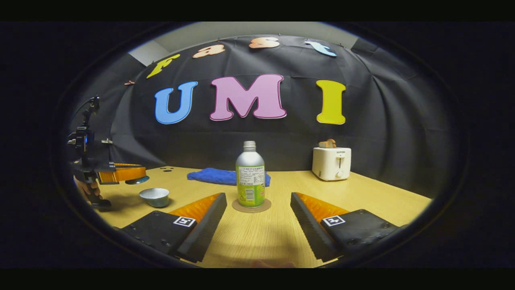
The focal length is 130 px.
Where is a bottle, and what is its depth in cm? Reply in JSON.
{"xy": [249, 161], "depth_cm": 26.7}
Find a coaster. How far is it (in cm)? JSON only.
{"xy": [246, 210], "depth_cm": 28.0}
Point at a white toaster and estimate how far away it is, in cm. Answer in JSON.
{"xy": [331, 158], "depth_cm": 43.5}
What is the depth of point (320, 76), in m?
0.53
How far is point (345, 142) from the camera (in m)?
0.58
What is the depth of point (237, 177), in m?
0.28
